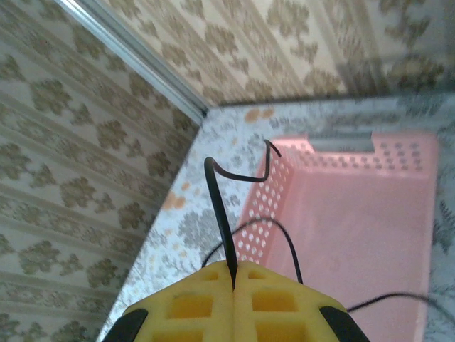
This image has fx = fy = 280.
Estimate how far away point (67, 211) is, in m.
0.564
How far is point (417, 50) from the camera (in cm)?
35.9
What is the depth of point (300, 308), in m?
0.063
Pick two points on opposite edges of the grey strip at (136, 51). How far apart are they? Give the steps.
Physical size ≈ 6.0 cm
Edges: (126, 63), (144, 43)
Size in pixels = sqrt((144 - 126)^2 + (63 - 43)^2) = 27 px
